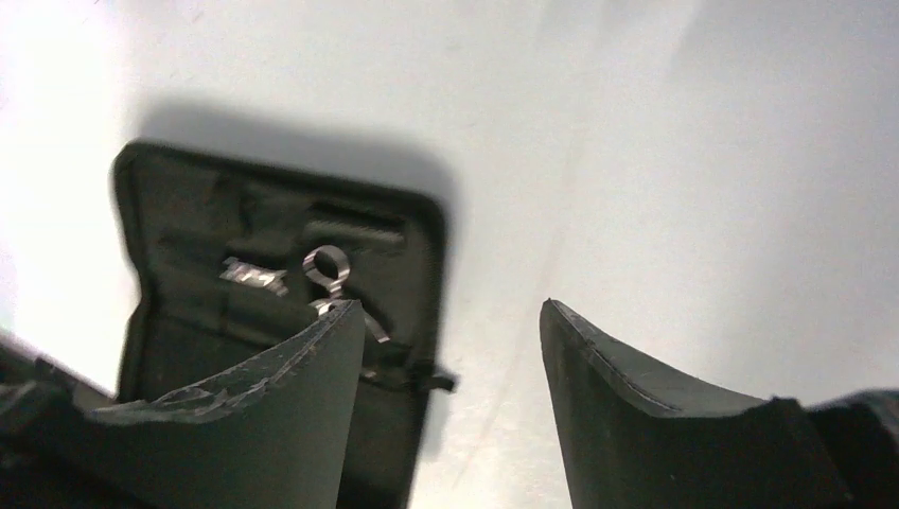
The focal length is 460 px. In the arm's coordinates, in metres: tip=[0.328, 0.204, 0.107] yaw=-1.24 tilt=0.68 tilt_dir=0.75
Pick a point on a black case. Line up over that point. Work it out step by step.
Black case: pixel (210, 207)
Where the gripper would land: (509, 243)
Offset right in the image ≈ -0.179 m
Offset up in the image ≈ 0.012 m
Image right, in the arm's axes = (cos(yaw), sin(yaw)) = (cos(-1.24), sin(-1.24)) = (0.325, -0.946)
Image up, in the arm's axes = (-sin(yaw), cos(yaw)) = (0.946, 0.325)
Move = offset right * image right + offset up * image up = -0.179 * (0.325, -0.946) + 0.012 * (0.946, 0.325) = (-0.047, 0.173) m
Goal = tip + move = (0.328, 0.204) + (-0.047, 0.173) = (0.281, 0.377) m
Length of the move = sqrt((-0.047)^2 + 0.173^2) = 0.179 m
Lined up before moving (within 0.02 m)? 0.179 >= 0.02, so no
